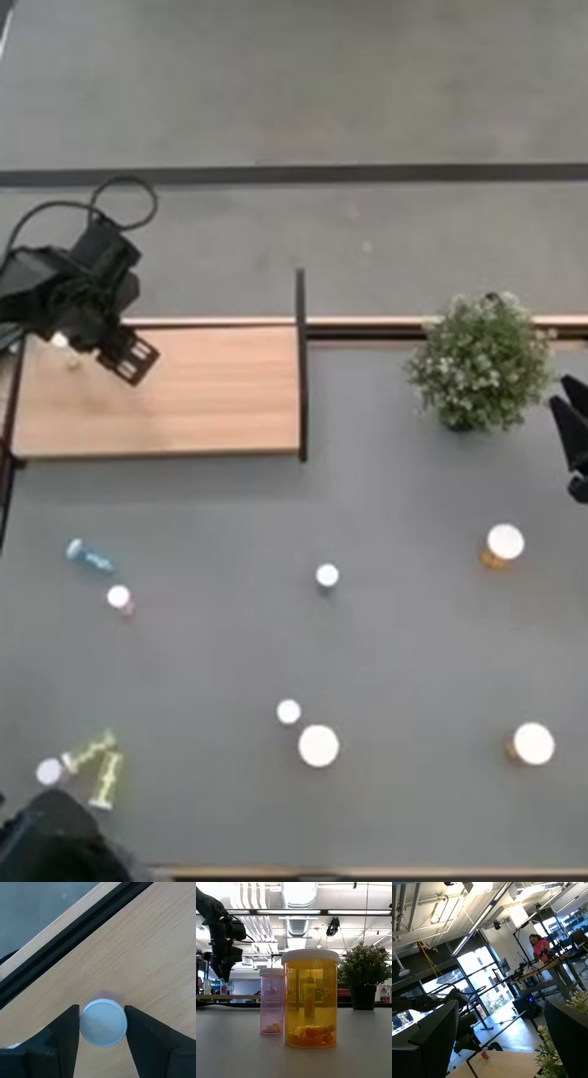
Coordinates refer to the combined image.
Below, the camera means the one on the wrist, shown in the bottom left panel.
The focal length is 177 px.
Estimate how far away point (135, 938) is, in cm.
15.6
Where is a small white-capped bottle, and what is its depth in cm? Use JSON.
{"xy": [102, 1022], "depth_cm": 9.6}
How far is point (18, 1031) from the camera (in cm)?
18.1
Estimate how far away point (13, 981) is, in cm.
21.2
